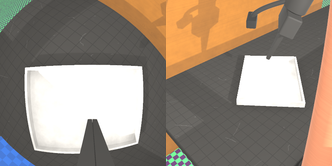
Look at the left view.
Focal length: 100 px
<question>Give me the depth of the tray at x=80, y=101. [cm] Format: JSON</question>
<answer>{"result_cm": 22}</answer>
<question>Give me the depth of the spot at pixel x=114, y=76. [cm] Format: JSON</question>
<answer>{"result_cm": 22}</answer>
<question>Give me the depth of the spot at pixel x=22, y=13. [cm] Format: JSON</question>
<answer>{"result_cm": 22}</answer>
<question>Give me the depth of the spot at pixel x=130, y=64. [cm] Format: JSON</question>
<answer>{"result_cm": 23}</answer>
<question>Give me the depth of the spot at pixel x=71, y=27. [cm] Format: JSON</question>
<answer>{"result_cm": 22}</answer>
<question>Give me the depth of the spot at pixel x=44, y=69. [cm] Format: JSON</question>
<answer>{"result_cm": 20}</answer>
<question>Distance between the spot at pixel x=44, y=69 and the tray at x=80, y=101 please
[cm] Format: JSON</question>
<answer>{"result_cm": 11}</answer>
<question>At what distance from the camera does the spot at pixel x=118, y=47 appear in cm? Format: JSON</question>
<answer>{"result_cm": 23}</answer>
